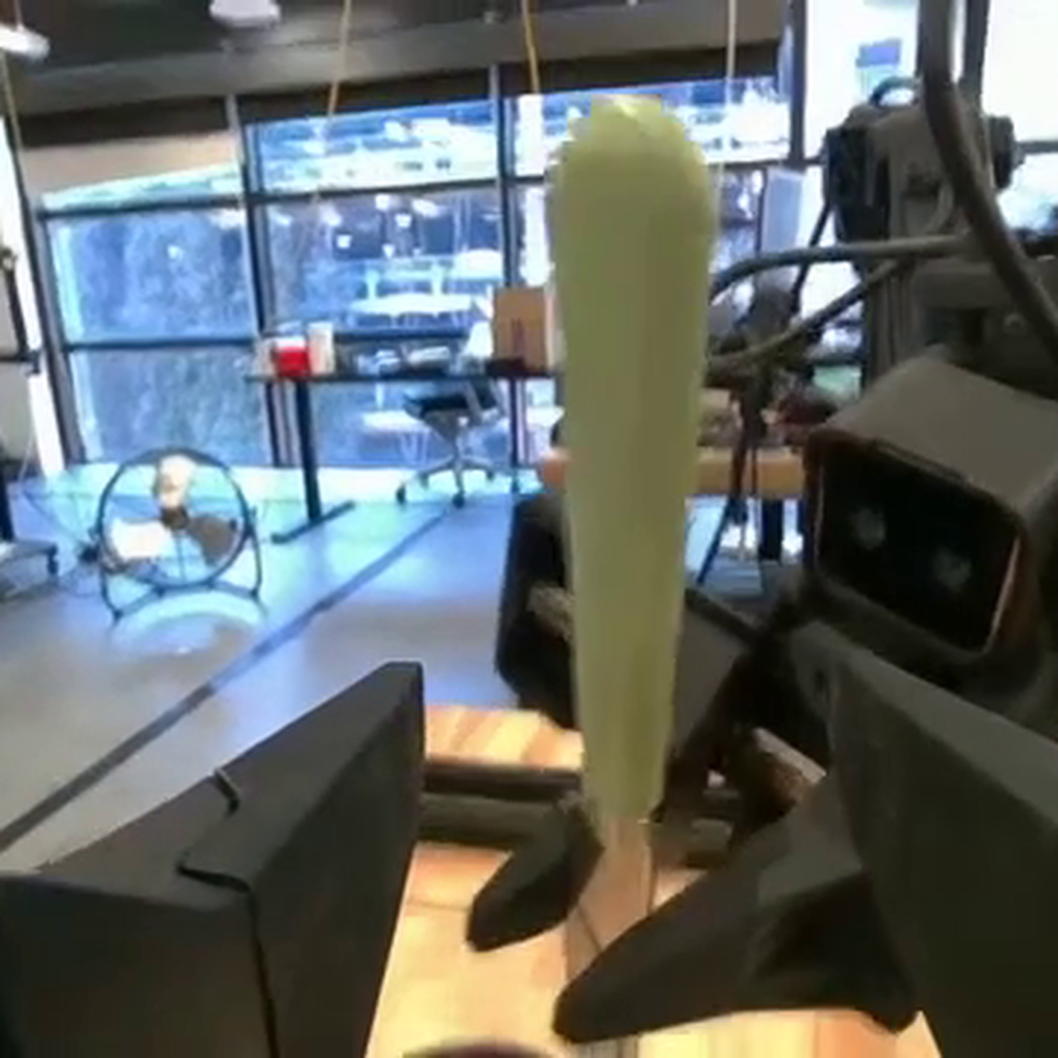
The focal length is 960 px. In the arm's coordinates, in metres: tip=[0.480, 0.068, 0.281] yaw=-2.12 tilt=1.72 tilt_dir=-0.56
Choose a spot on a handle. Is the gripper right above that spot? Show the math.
Handle: pixel (627, 442)
Spot straight below the gripper: (637, 703)
Gap right in the picture ≈ 0.000 m
Gap up in the picture ≈ -0.005 m, after correcting for the viewing angle (in raw pixels, the point is above the landing spot)
Picture right, in the arm's axes = (cos(yaw), sin(yaw)) = (cos(-2.12), sin(-2.12)) = (-0.522, -0.853)
Picture up, in the arm's axes = (-sin(yaw), cos(yaw)) = (0.853, -0.522)
Move = gap right × picture right + gap up × picture up = 0.000 × (-0.522, -0.853) + (-0.005) × (0.853, -0.522) = (-0.004, 0.003) m
Target = tip + move = (0.480, 0.068) + (-0.004, 0.003) = (0.476, 0.071) m
Distance to move = √((-0.004)² + 0.003²) = 0.005 m
Lined up (within 0.02 m)? 0.005 < 0.02, so yes
